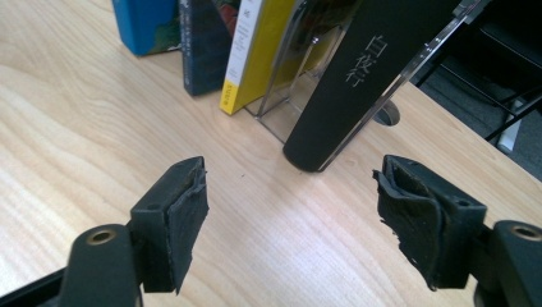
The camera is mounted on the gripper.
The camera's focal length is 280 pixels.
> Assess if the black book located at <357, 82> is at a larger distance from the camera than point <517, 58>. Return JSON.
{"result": false}
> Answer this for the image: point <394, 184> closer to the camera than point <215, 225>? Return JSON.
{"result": true}
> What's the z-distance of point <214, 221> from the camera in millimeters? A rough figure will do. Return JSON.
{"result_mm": 212}
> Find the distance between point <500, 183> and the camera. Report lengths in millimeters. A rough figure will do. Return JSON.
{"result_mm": 317}
